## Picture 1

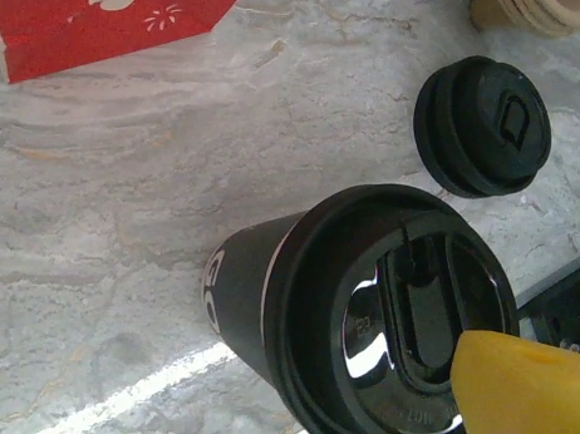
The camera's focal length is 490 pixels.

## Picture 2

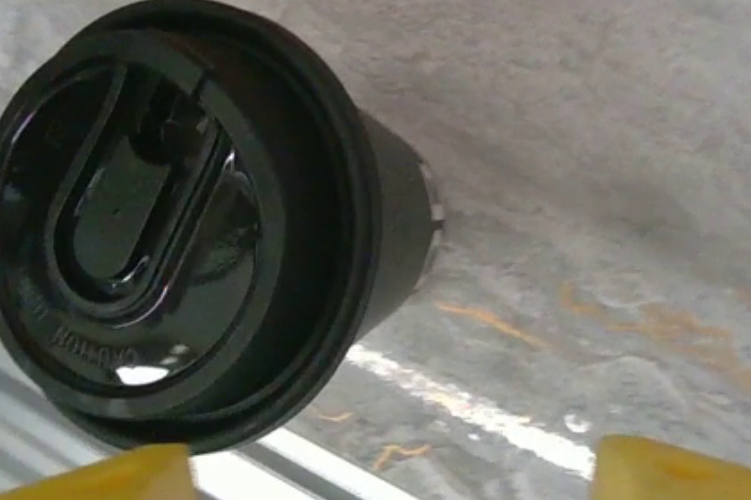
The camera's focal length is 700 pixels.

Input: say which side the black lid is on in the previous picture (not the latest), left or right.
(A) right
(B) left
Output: A
